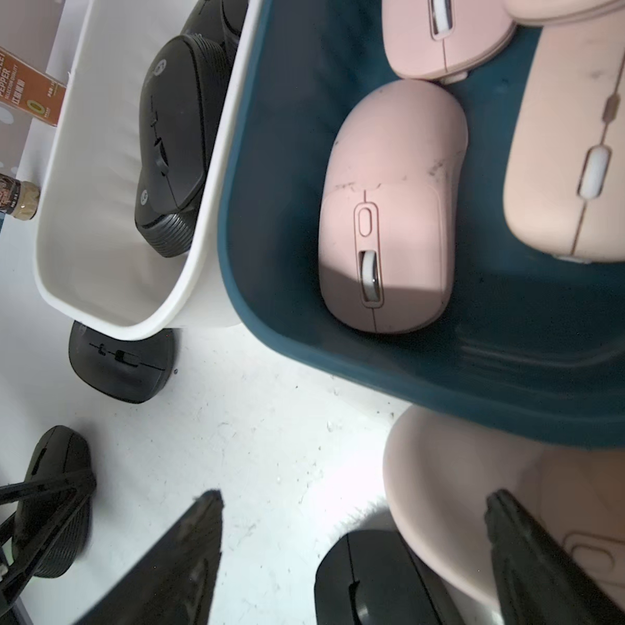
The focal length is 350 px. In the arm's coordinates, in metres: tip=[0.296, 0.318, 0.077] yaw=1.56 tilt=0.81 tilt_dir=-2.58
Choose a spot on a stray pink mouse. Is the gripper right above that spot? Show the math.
Stray pink mouse: at (616, 520)
Where the gripper would land: (405, 478)
Error right in the picture ~ 0.061 m
Error up in the picture ~ -0.001 m
Picture right, in the arm's axes = (cos(yaw), sin(yaw)) = (cos(1.56), sin(1.56)) = (0.011, 1.000)
Picture up, in the arm's axes = (-sin(yaw), cos(yaw)) = (-1.000, 0.011)
Move = error right * picture right + error up * picture up = 0.061 * (0.011, 1.000) + (-0.001) * (-1.000, 0.011) = (0.002, 0.061) m
Goal = tip + move = (0.296, 0.318) + (0.002, 0.061) = (0.298, 0.379) m
Distance to move = sqrt(0.002**2 + 0.061**2) = 0.061 m
Lined up (within 0.02 m)? 0.061 >= 0.02, so no
